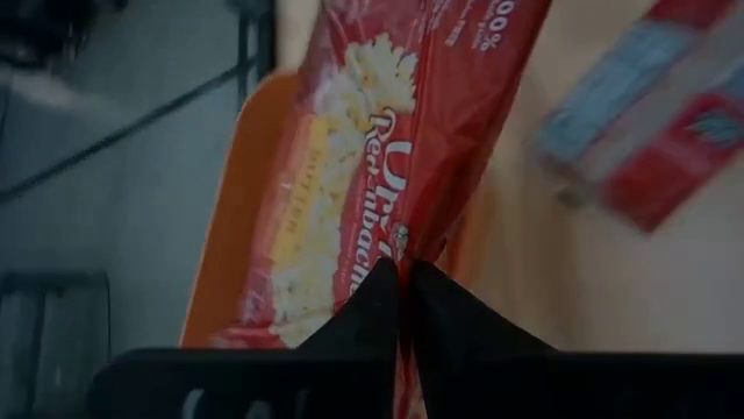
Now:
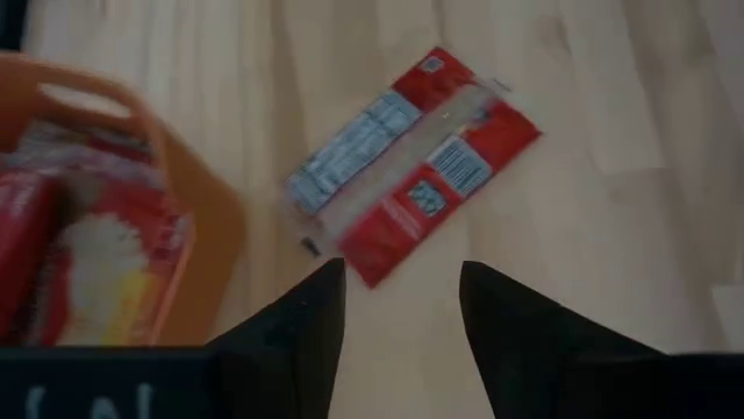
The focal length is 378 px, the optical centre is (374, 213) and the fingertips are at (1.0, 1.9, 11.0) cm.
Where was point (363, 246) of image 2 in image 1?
[632, 191]
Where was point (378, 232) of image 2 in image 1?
[650, 174]
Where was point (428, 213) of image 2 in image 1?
[719, 144]
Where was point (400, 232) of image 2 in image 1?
[679, 171]
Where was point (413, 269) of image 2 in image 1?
[701, 209]
